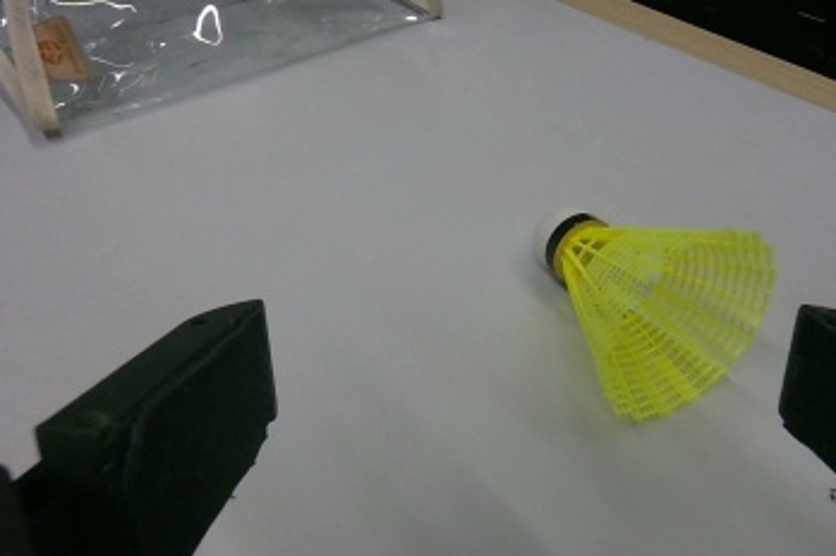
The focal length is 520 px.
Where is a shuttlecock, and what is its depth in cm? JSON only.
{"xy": [657, 312], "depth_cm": 18.9}
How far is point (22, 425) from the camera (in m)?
0.158
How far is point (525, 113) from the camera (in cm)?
28.6
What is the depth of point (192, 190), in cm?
23.4
